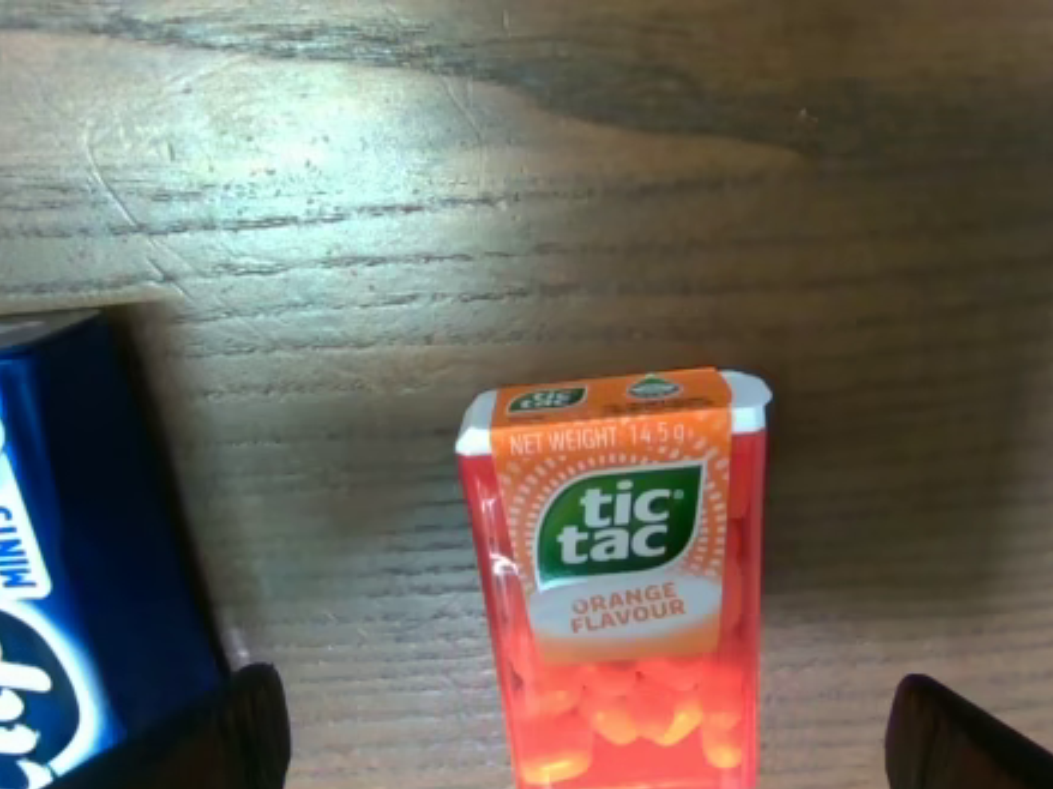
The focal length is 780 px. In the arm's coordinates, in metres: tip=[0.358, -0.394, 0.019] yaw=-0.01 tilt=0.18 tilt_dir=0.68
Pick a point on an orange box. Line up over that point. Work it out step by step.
Orange box: pixel (612, 464)
Spot straight below the gripper: (568, 678)
Error right in the image ≈ 0.006 m
Error up in the image ≈ 0.031 m
Image right, in the arm's axes = (cos(yaw), sin(yaw)) = (cos(-0.01), sin(-0.01)) = (1.000, -0.010)
Image up, in the arm's axes = (-sin(yaw), cos(yaw)) = (0.010, 1.000)
Move = error right × image right + error up × image up = 0.006 × (1.000, -0.010) + 0.031 × (0.010, 1.000) = (0.006, 0.031) m
Goal = tip + move = (0.358, -0.394) + (0.006, 0.031) = (0.364, -0.363) m
Length of the move = √(0.006² + 0.031²) = 0.032 m
Lined up before moving (within 0.02 m)? 0.032 ≥ 0.02, so no
